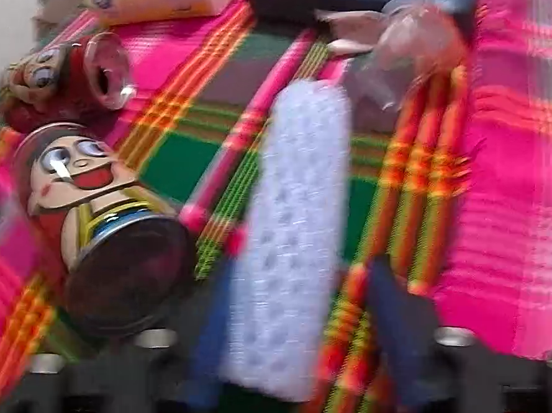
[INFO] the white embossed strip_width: 3.2cm
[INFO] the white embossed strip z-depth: 11.3cm
